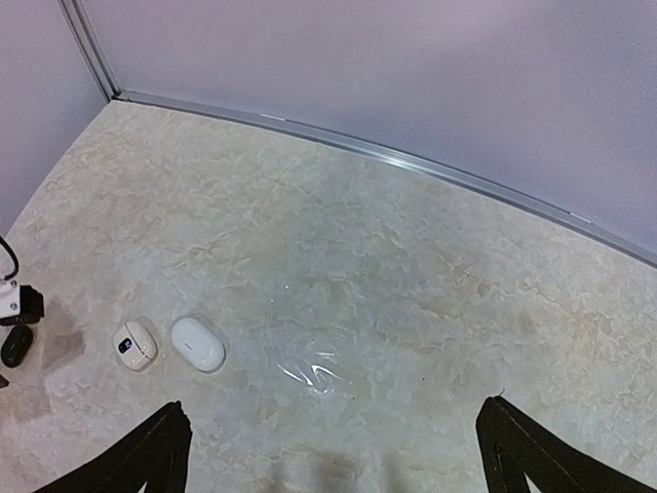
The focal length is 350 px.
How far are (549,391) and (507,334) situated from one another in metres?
0.091

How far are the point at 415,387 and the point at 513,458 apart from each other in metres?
0.287

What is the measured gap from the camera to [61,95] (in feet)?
1.591

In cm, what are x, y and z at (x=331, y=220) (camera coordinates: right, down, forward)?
(0.1, -3.1, 43.5)

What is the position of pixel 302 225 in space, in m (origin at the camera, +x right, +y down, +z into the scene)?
(-0.034, -0.024, 0.431)

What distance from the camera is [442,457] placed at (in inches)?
11.95

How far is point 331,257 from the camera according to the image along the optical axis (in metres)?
0.411

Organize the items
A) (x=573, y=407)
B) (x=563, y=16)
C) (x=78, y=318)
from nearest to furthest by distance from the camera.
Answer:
(x=563, y=16), (x=573, y=407), (x=78, y=318)

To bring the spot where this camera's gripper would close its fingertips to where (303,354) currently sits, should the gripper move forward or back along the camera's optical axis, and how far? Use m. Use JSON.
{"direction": "forward", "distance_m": 0.263}

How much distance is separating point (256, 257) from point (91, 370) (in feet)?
0.824

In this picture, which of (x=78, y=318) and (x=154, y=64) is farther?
(x=154, y=64)

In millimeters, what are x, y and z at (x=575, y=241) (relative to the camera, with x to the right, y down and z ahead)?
(358, -5, 425)

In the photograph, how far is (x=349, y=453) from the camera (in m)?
0.308

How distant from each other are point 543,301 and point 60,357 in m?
0.620

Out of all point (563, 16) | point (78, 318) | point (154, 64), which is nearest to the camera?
point (563, 16)

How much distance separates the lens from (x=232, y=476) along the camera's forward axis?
0.293 m

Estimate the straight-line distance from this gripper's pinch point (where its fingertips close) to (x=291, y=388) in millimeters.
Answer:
267

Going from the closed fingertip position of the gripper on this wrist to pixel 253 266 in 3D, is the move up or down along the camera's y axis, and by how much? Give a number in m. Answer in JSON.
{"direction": "up", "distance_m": 0.028}

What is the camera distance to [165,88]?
55.1cm

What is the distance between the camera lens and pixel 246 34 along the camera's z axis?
1.340 ft

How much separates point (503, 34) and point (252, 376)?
0.452 m

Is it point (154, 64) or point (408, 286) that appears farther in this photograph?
point (154, 64)

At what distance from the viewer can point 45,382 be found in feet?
1.050

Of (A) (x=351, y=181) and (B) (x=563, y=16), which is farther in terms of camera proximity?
(A) (x=351, y=181)

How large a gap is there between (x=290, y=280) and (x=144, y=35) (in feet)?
1.537

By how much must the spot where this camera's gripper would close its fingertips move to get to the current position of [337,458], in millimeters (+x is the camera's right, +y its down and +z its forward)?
(6, 160, 212)

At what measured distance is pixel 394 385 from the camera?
0.342m
